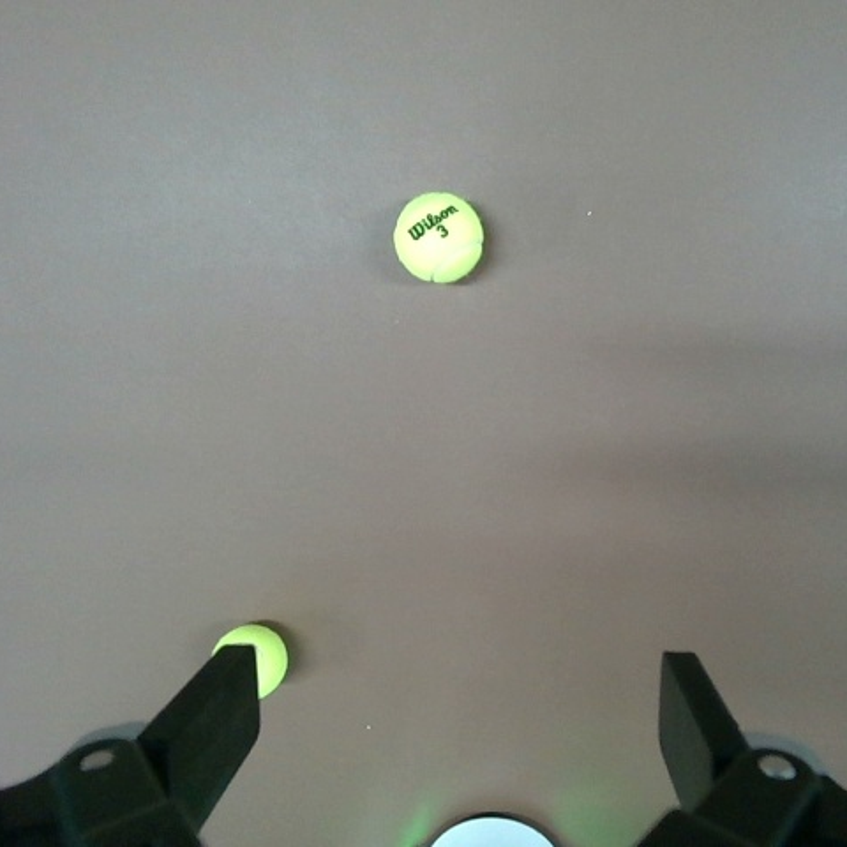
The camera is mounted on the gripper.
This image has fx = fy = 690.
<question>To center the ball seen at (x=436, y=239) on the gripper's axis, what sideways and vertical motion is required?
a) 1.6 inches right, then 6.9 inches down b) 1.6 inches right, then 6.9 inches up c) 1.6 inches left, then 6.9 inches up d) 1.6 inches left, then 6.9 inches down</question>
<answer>c)</answer>
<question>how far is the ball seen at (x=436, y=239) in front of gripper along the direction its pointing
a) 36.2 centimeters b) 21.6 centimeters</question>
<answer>a)</answer>
